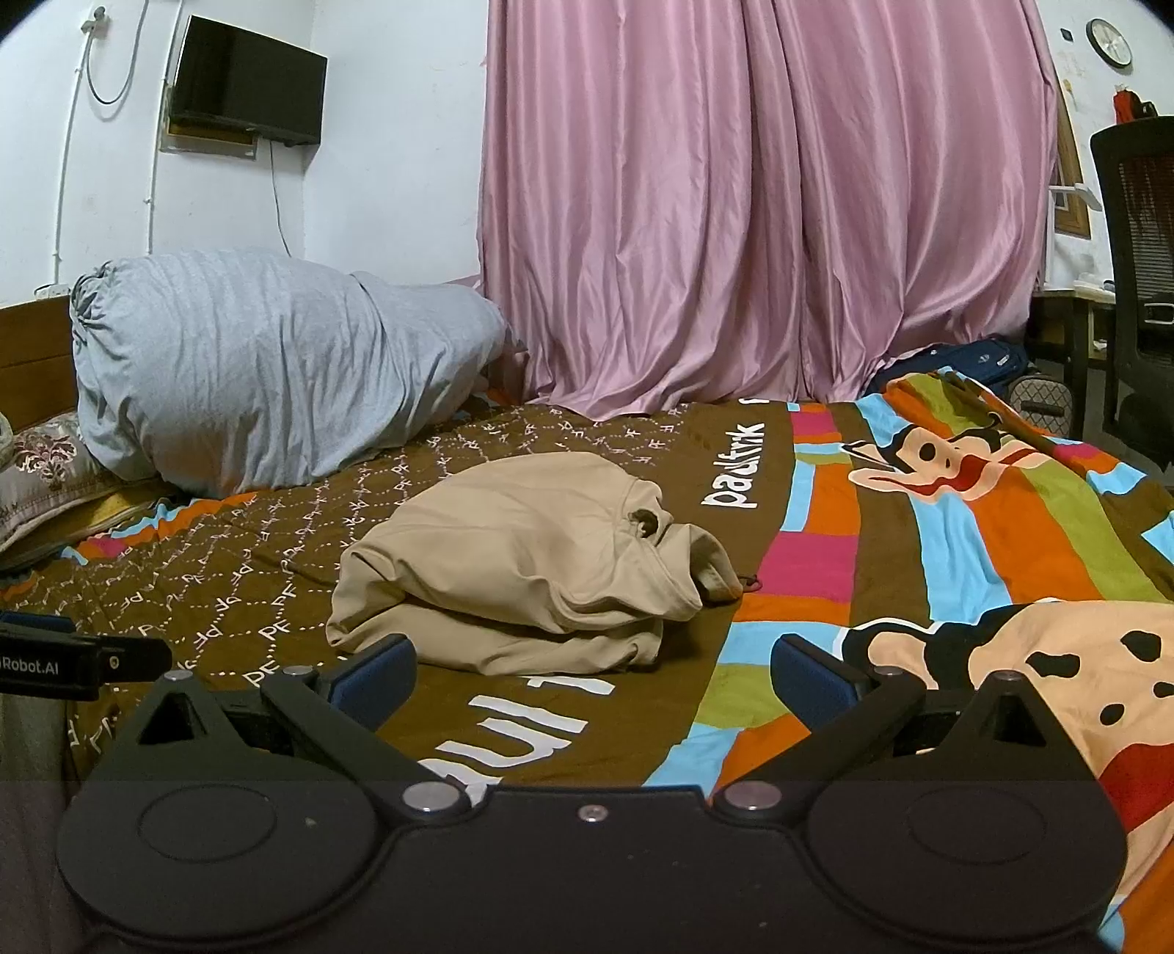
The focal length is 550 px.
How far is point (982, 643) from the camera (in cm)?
29.9
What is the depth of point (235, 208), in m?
1.355
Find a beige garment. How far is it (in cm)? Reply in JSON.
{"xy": [536, 564], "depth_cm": 36.0}
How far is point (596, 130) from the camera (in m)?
1.208
